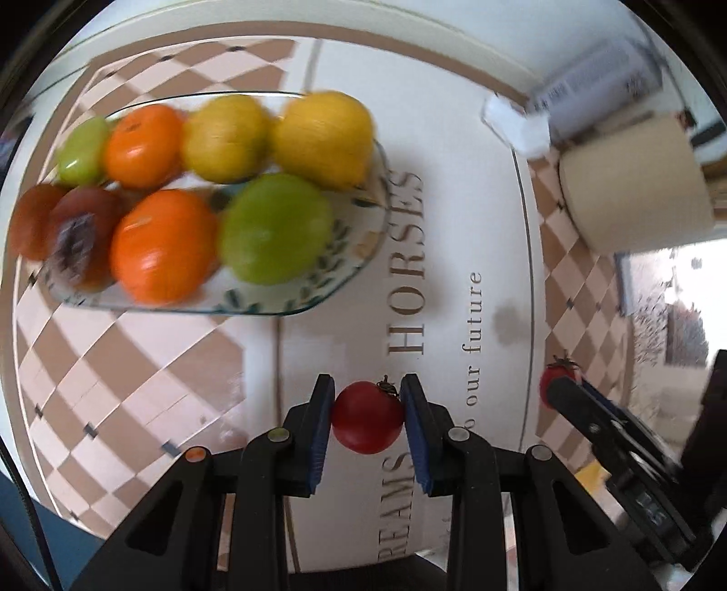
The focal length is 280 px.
the tomato located at (366, 417) camera depth - 10.1 cm.
sensor-to-mat located at (477, 227) distance - 21.8 cm.
pixel (527, 397) z-depth - 23.0 cm.
depth order pixel (214, 471) vs pixel (141, 417) - farther - Pixel (141, 417).
deeper object, pixel (523, 298) vs pixel (384, 134) - Pixel (523, 298).
